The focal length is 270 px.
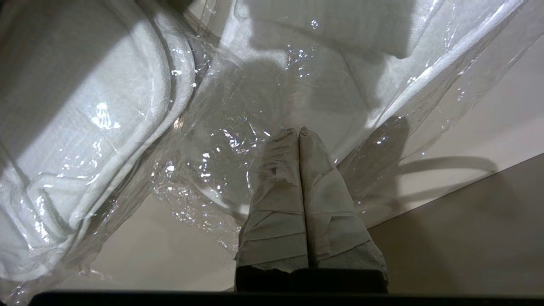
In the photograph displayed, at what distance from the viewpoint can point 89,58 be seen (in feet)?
0.416

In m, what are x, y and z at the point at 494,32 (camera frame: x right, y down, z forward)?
(0.094, -0.051, 0.115)

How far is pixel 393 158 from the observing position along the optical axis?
0.525 ft

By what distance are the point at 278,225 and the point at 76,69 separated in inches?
4.86

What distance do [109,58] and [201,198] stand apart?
0.304ft

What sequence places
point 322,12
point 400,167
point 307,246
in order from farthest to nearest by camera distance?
1. point 400,167
2. point 322,12
3. point 307,246

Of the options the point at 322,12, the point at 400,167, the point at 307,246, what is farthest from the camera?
the point at 400,167

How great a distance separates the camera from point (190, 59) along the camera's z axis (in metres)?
0.132

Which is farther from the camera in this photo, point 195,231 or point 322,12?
point 195,231

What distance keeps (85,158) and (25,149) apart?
3.3 centimetres

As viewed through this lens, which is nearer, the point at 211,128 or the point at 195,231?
the point at 211,128

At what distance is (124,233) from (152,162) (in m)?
0.096

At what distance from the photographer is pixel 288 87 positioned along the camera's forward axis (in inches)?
5.33

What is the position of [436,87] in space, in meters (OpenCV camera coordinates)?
(0.078, -0.032, 0.130)

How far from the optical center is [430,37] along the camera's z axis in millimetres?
116

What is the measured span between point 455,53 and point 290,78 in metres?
0.072

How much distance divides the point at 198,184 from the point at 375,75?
11.7 centimetres

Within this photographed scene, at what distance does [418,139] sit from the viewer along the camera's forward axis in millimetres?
150

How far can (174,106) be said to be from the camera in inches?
5.62

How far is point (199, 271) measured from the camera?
0.251 meters

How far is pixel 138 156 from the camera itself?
0.524 feet

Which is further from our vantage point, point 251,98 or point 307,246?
point 251,98

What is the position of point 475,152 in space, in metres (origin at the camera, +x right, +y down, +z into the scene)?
(0.118, 0.000, 0.159)
